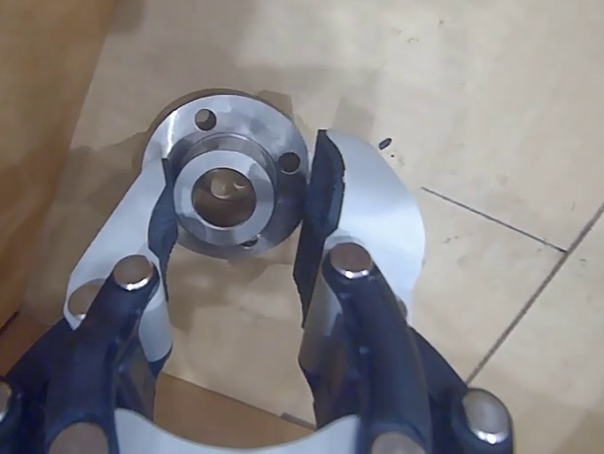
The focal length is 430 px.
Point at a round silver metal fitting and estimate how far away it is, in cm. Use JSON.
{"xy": [237, 156], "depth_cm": 12.7}
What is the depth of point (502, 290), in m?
0.170
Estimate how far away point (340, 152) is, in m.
0.109
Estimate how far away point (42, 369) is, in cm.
7.7
